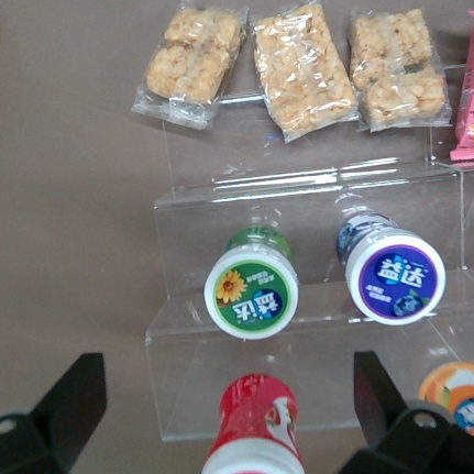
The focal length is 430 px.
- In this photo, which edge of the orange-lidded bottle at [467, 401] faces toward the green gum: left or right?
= left
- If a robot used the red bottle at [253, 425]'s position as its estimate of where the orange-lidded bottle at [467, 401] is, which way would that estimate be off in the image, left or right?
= left
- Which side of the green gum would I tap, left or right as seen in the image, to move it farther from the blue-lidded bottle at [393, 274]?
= right
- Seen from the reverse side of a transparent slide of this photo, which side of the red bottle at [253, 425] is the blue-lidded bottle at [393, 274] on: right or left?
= left
